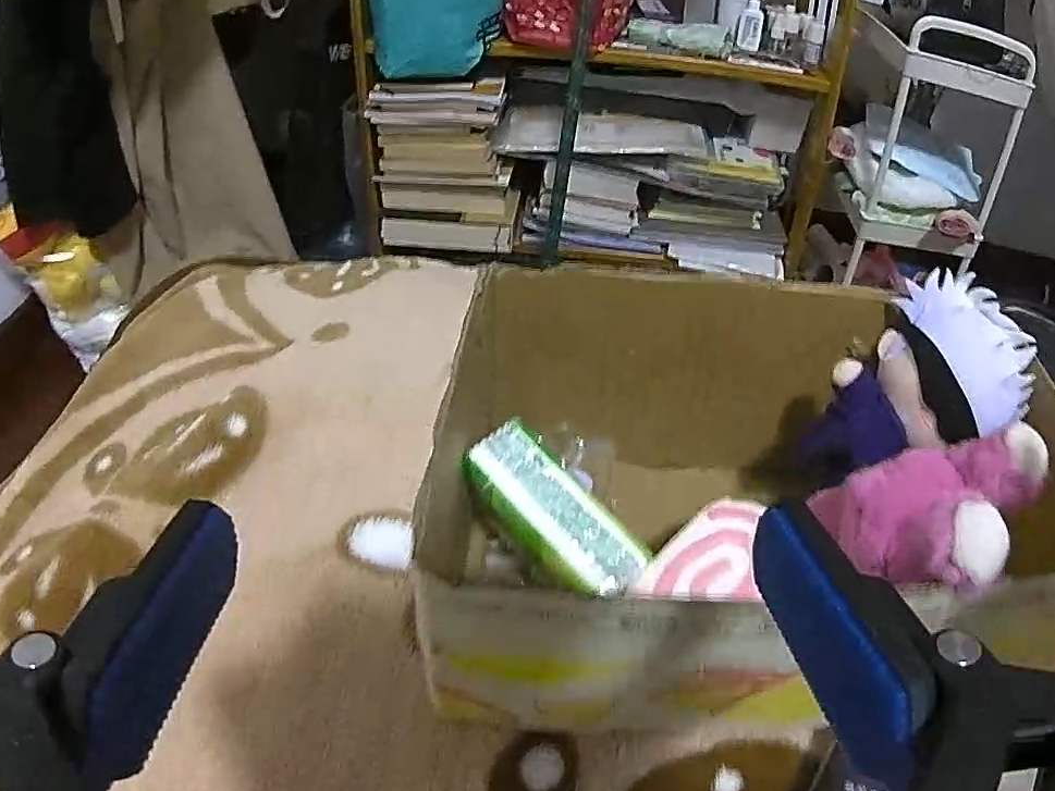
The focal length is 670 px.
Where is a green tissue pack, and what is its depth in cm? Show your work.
Pixel: (532, 496)
Edges: (518, 549), (582, 486)
Span in pixels = √((582 - 518)² + (549 - 486)²) = 90 px
Real span ≈ 3.1 cm
Depth = focal length · real span / span in pixels = 670 · 3.1 / 90 = 23.1 cm
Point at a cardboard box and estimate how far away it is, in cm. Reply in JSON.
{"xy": [701, 379], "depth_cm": 28.2}
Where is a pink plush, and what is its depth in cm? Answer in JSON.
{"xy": [919, 516], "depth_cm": 15.6}
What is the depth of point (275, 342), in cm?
40.5
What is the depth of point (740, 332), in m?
0.267
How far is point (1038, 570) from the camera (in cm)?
18.8
